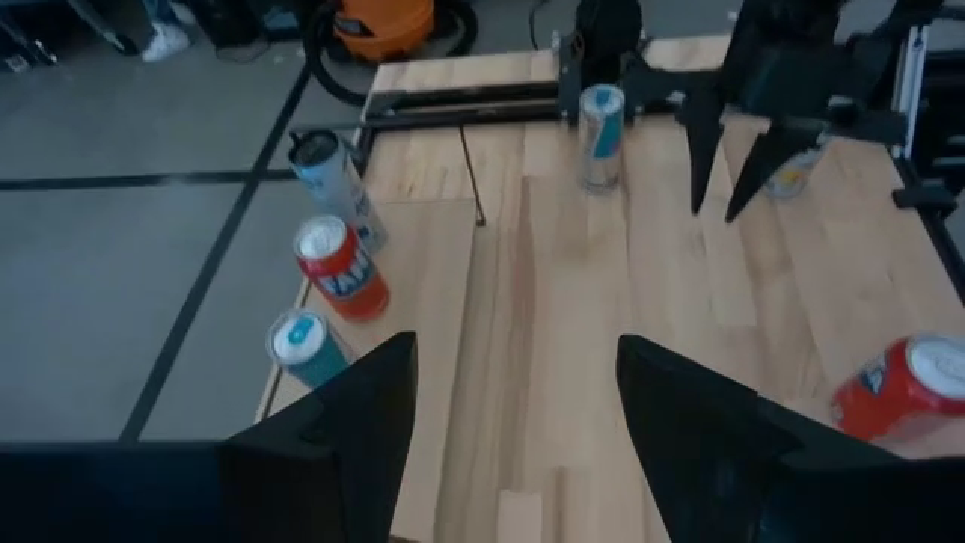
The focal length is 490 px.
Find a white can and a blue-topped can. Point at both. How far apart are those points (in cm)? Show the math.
White can: at (600, 98), depth ≈ 57.9 cm
Blue-topped can: at (309, 352), depth ≈ 39.2 cm
Offset in the image plane ≈ 38.9 cm
Depth offset = 57.9 - 39.2 = 18.7 cm
Total distance = sqrt(offset in the image plane^2 + depth offset^2) = sqrt(38.9^2 + 18.7^2) = 43.2 cm
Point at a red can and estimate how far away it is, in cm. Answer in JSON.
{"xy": [902, 394], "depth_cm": 37.4}
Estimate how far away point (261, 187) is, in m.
2.09
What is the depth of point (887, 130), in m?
0.32
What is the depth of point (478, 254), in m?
0.64
